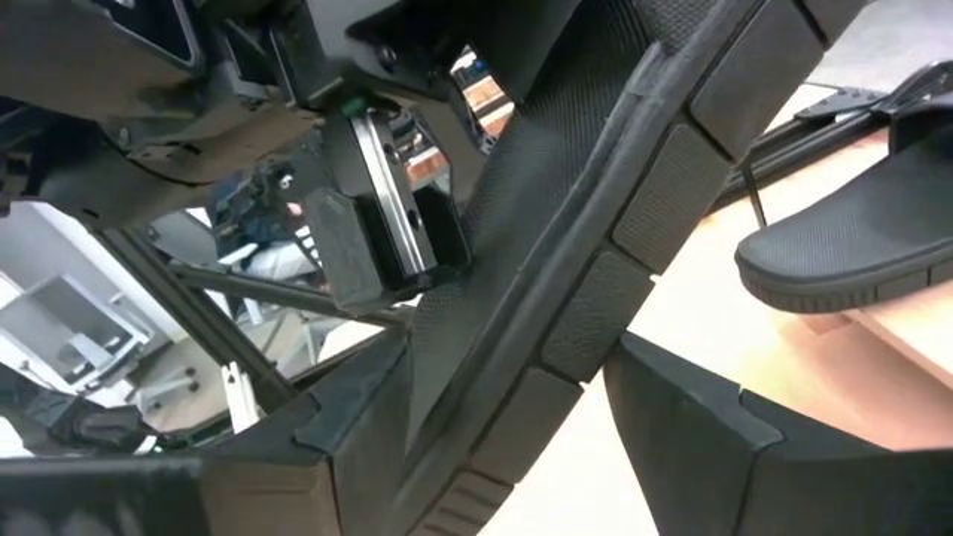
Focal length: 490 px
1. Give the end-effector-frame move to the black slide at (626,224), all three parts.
0.8 inches to the right / 1.2 inches up / 0.1 inches back
